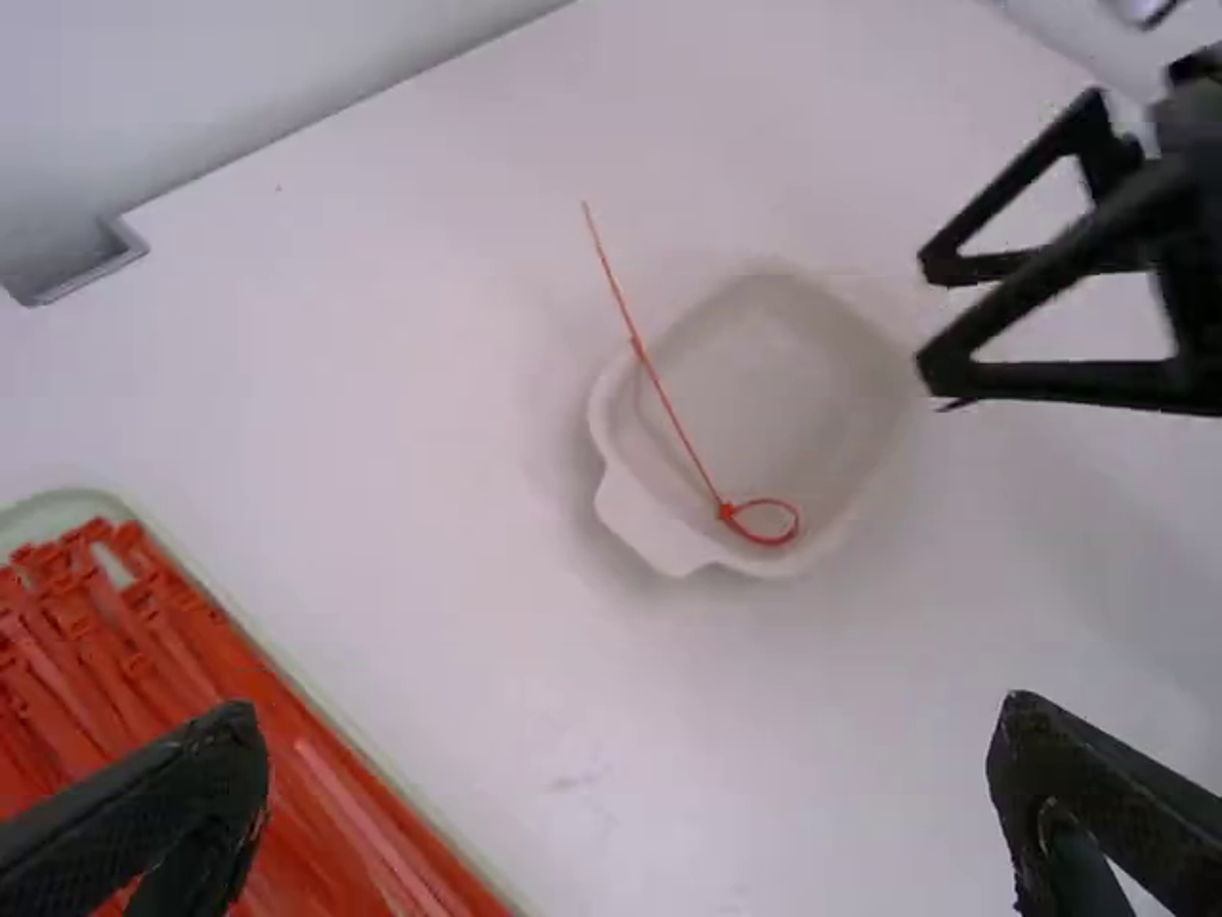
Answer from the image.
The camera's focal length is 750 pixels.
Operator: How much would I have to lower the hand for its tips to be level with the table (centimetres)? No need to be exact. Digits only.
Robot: 24
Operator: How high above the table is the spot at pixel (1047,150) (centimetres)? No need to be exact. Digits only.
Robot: 20
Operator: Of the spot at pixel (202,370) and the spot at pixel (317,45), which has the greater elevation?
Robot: spot at pixel (317,45)
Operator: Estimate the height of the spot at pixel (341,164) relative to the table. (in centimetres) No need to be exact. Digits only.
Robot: 0
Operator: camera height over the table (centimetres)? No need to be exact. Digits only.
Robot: 34
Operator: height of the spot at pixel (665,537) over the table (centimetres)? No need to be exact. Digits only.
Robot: 4
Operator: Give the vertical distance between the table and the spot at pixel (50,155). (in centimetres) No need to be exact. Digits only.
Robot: 3
